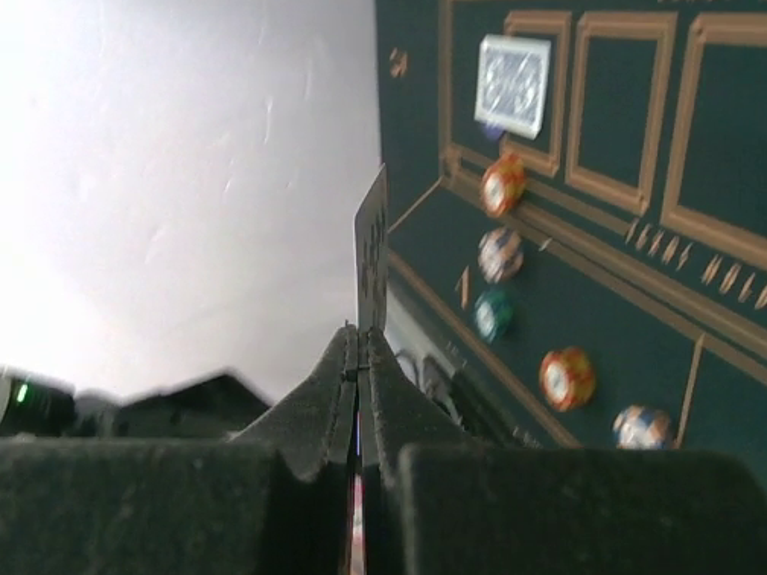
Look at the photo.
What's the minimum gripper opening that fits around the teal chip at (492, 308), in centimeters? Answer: 4.1
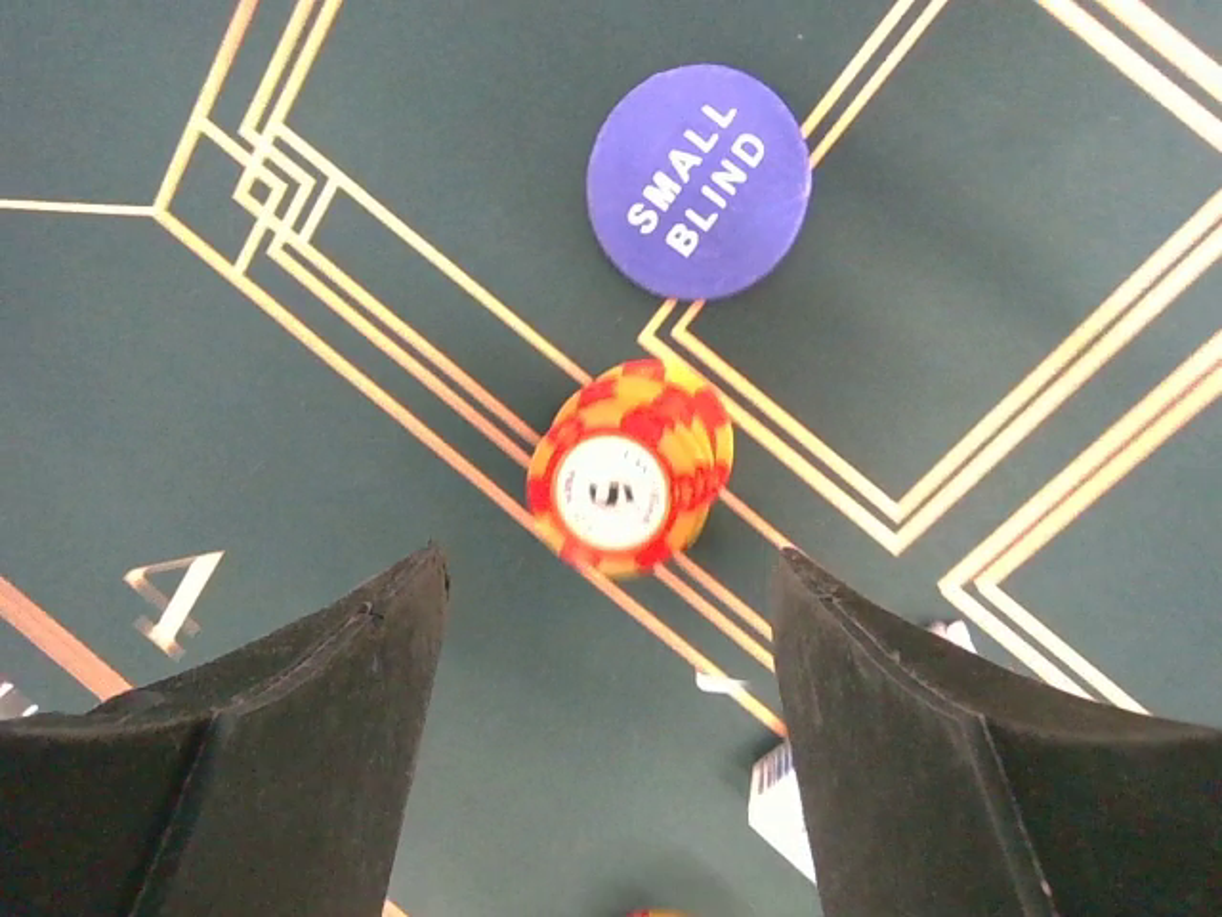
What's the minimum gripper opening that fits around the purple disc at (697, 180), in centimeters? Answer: 4.8
